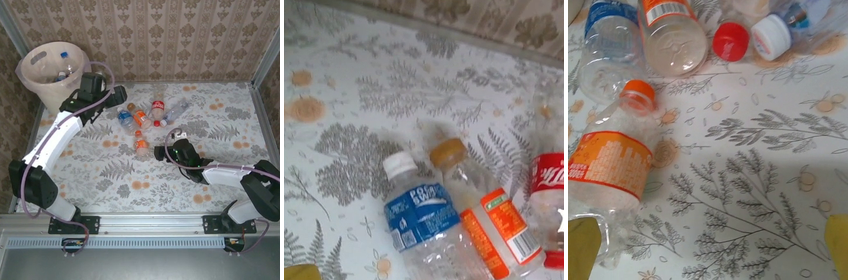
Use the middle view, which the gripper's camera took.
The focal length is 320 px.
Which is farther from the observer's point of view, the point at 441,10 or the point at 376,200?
the point at 441,10

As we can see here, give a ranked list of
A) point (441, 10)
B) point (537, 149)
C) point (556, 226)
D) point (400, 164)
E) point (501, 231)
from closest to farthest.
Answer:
point (501, 231) → point (400, 164) → point (556, 226) → point (537, 149) → point (441, 10)

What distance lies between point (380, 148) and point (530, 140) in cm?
19.7

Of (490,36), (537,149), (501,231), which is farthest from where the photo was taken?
(490,36)

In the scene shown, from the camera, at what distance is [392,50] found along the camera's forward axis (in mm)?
423

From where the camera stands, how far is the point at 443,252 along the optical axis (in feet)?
0.918

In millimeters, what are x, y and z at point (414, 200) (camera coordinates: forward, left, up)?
(289, 8, -54)

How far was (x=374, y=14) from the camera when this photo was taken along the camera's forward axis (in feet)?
1.468

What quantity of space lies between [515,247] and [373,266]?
0.140 m

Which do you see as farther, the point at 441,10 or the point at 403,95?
the point at 441,10

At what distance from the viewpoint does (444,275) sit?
274 millimetres

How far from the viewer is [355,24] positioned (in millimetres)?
426

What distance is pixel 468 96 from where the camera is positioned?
0.422 m

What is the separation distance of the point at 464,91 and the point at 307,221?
0.239 meters

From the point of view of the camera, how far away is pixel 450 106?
410mm

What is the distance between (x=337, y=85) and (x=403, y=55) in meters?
0.092

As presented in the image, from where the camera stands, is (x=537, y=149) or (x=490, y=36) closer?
(x=537, y=149)

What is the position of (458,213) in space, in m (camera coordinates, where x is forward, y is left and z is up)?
(0.320, -0.035, -0.075)

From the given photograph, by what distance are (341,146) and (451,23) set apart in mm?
248

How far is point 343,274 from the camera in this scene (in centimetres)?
30.9

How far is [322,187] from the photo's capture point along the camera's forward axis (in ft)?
1.109

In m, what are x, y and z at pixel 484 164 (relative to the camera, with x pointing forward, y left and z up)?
(0.388, -0.074, -0.030)

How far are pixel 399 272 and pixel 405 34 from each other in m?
0.295
